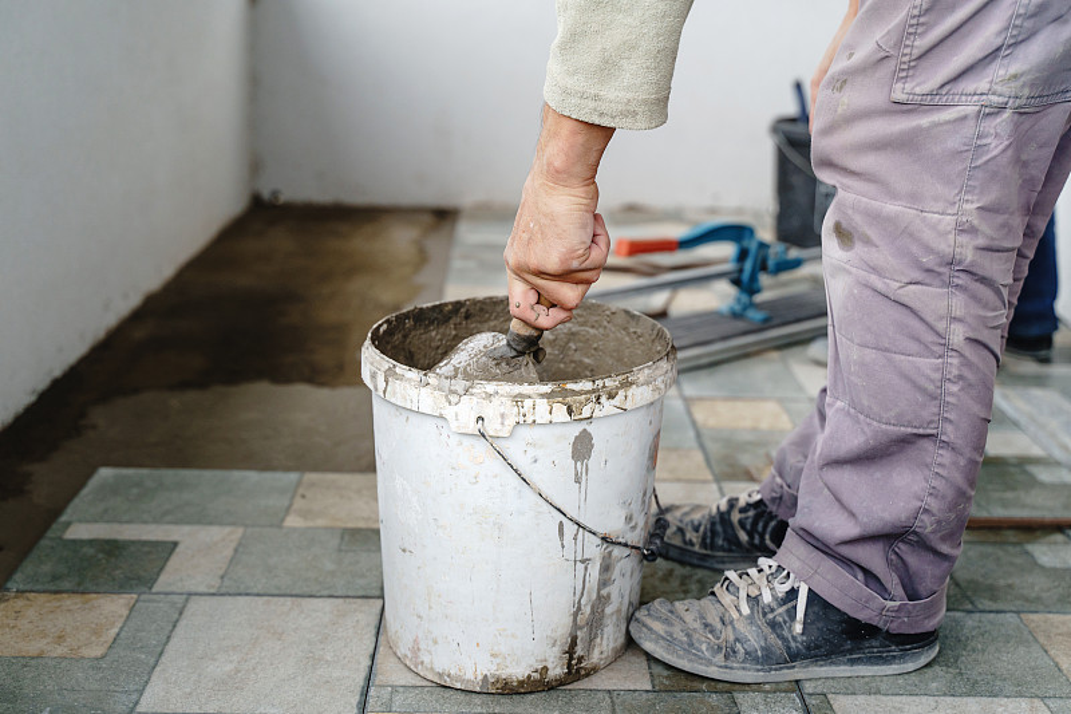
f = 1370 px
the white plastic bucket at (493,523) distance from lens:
1.26 m.
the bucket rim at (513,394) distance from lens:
1.21 m.
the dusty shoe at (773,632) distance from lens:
1.37 m.
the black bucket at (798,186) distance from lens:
2.94 m.
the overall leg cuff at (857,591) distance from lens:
1.35 m.
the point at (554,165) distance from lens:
1.23 m.
